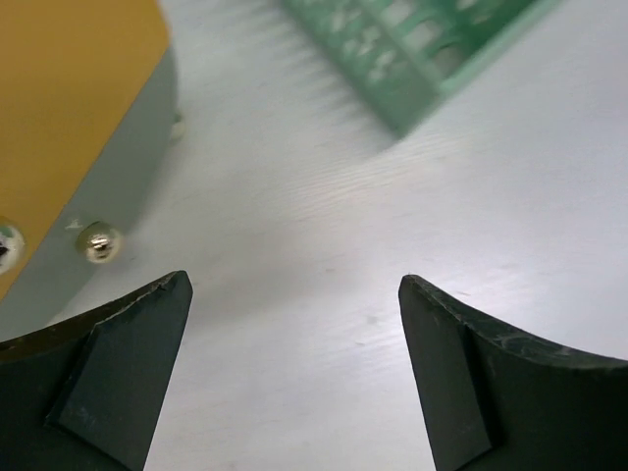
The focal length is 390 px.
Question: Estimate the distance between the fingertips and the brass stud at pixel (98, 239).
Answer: I estimate 132 mm.

